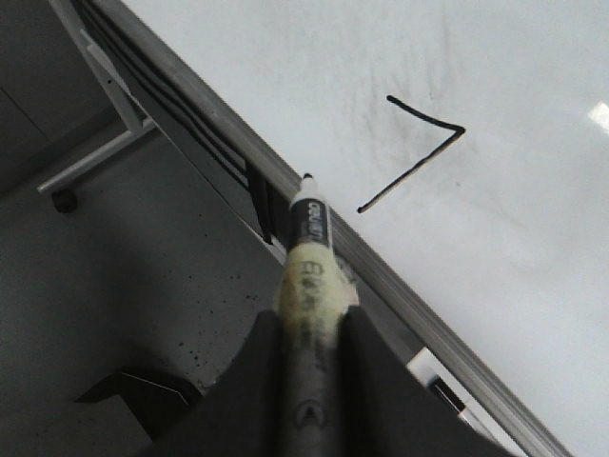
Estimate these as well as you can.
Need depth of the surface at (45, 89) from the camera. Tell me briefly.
I'd say 1.09 m.
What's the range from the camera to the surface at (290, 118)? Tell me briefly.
0.31 m, roughly.
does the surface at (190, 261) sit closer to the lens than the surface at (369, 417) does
no
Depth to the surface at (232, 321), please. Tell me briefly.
That's 1.12 m.
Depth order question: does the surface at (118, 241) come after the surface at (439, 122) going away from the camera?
yes
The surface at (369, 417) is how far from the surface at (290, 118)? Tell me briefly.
I'd say 0.26 m.
